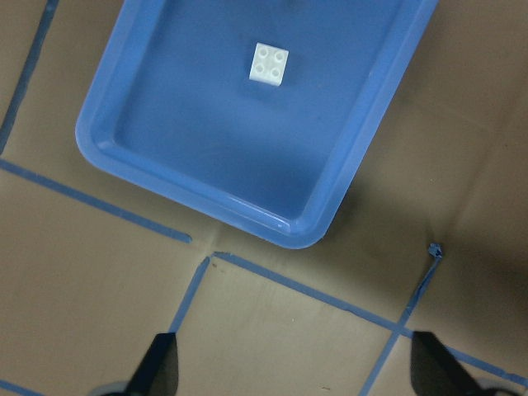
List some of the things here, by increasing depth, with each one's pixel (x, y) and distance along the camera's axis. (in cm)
- white toy brick: [269, 63]; 39.0 cm
- blue plastic tray: [172, 109]; 40.6 cm

